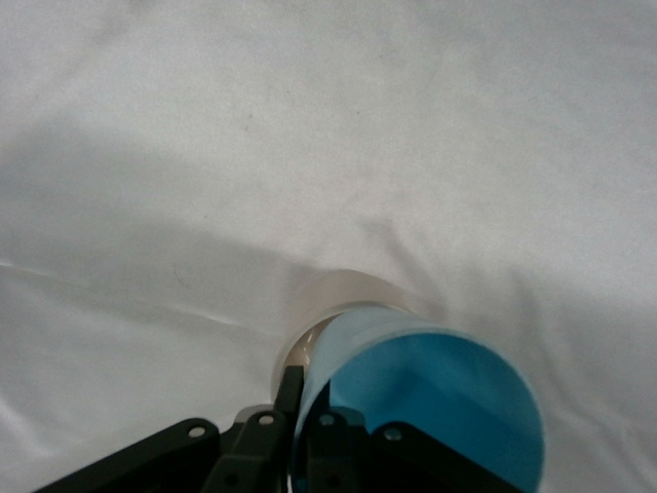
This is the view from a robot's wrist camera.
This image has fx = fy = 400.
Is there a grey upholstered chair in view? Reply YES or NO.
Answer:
NO
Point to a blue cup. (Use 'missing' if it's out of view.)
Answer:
<431, 395>
